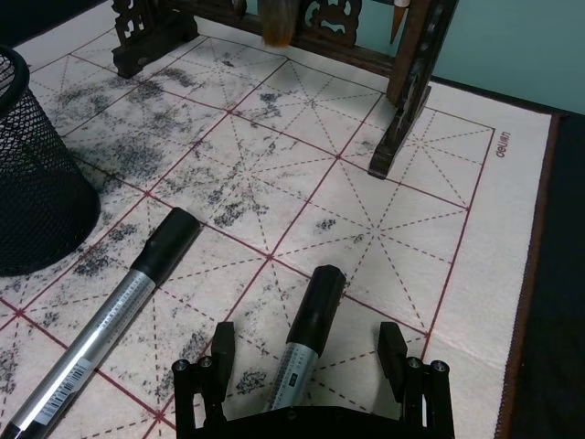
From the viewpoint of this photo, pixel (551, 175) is 265mm away.
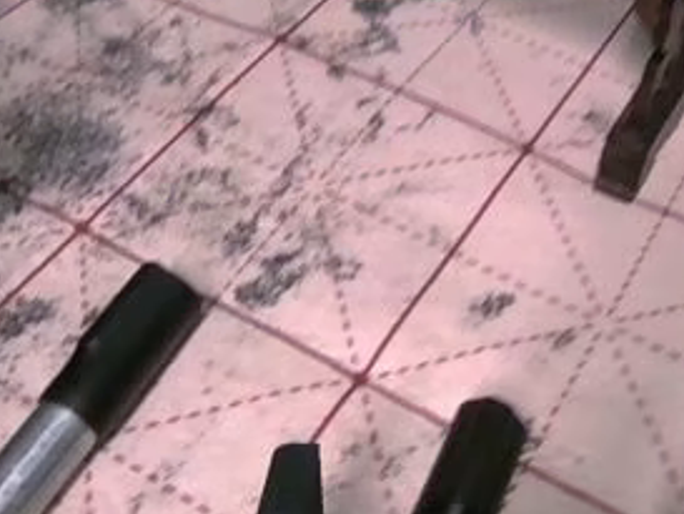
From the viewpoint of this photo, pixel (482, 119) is 329mm away.
